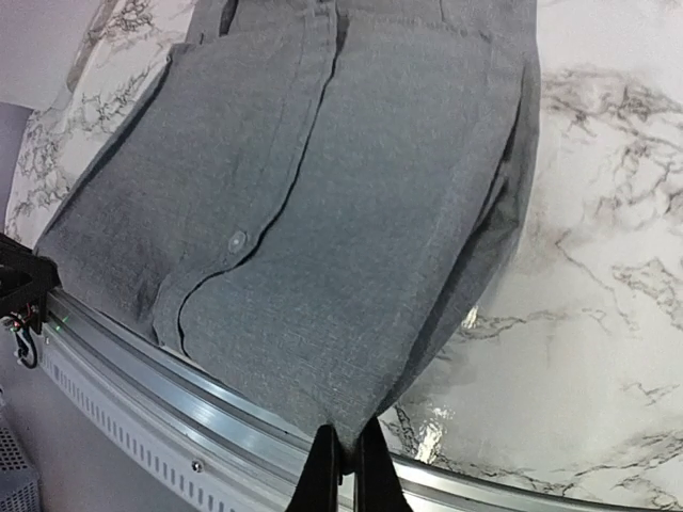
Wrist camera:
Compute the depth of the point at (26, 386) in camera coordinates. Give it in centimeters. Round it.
That's 40 centimeters.
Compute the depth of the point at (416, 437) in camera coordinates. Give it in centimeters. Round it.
That's 17 centimeters.
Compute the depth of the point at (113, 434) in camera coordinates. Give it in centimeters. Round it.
That's 29 centimeters.
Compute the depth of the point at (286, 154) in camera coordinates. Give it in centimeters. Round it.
That's 20 centimeters.
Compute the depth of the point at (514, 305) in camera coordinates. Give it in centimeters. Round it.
That's 16 centimeters.
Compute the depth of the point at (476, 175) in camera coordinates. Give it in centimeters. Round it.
That's 15 centimeters.
